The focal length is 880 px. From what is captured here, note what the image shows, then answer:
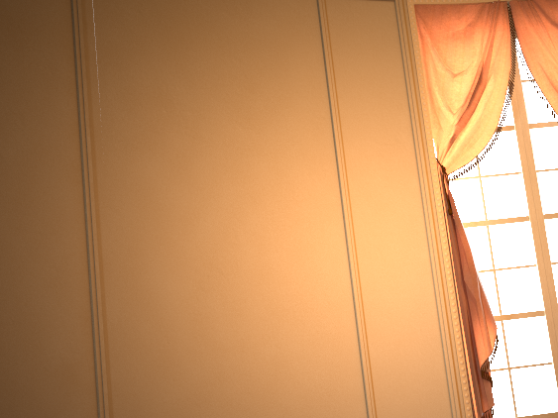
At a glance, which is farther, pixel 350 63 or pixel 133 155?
pixel 350 63

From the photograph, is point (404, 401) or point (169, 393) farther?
point (404, 401)

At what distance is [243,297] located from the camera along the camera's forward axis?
4.73 m

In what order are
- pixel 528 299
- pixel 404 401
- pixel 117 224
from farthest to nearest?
pixel 528 299
pixel 404 401
pixel 117 224

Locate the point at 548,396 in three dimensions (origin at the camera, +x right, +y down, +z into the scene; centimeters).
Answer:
(167, 117, 527)

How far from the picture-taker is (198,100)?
4.92m

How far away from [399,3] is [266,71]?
1.07m

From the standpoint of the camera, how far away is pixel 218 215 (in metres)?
4.79

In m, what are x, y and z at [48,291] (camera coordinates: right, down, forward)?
(-1.01, 0.37, 4.01)

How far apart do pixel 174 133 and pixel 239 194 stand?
48 centimetres

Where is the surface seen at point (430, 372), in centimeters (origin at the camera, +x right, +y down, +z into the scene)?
(88, 96, 503)

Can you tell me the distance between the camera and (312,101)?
208 inches

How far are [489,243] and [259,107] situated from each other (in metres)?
1.70

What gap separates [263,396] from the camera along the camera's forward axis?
4628 mm

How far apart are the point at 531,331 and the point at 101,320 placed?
2706mm

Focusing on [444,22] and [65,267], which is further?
[444,22]

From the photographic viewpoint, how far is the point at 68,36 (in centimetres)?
448

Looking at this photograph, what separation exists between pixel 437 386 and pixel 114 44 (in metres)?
2.59

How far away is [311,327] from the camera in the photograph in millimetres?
4878

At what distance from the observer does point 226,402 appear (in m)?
4.51

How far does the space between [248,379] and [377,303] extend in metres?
0.93

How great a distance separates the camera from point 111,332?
4.20 metres

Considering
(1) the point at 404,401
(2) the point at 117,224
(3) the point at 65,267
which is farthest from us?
(1) the point at 404,401
